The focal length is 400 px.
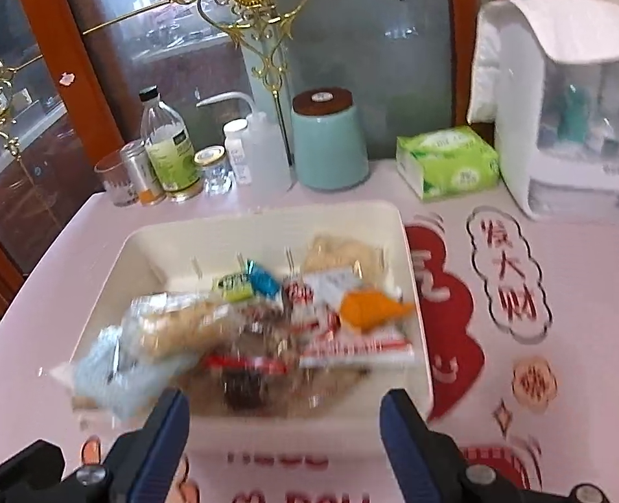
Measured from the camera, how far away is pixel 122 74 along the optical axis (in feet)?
1.960

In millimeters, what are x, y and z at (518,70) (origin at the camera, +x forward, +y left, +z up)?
(404, -259, 229)

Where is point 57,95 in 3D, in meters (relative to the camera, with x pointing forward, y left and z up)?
(0.651, 0.507, 0.337)

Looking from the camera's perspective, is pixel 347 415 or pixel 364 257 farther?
pixel 364 257

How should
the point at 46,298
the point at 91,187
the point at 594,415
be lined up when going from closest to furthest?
the point at 594,415
the point at 46,298
the point at 91,187

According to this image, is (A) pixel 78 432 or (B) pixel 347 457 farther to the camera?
(A) pixel 78 432

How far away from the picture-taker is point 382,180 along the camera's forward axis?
1.971ft

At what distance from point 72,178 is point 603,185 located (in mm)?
1009

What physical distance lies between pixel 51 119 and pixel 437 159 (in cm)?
76.0

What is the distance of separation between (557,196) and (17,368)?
77.3 centimetres

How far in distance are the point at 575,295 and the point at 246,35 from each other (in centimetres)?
58.2

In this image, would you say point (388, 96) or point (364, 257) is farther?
point (388, 96)

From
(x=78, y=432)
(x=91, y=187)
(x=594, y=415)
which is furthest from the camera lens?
(x=91, y=187)

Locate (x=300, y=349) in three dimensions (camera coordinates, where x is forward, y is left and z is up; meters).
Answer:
(0.341, 0.008, -0.086)

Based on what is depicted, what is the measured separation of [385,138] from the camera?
666mm

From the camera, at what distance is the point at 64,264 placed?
0.580 m

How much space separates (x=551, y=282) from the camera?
0.410m

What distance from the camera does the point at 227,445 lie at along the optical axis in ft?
0.978

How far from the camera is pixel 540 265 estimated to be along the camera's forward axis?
432 millimetres

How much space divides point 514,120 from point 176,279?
49.2 cm

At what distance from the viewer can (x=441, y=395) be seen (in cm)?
33.6

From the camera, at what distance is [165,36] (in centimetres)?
55.3

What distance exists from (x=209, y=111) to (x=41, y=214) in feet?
1.962
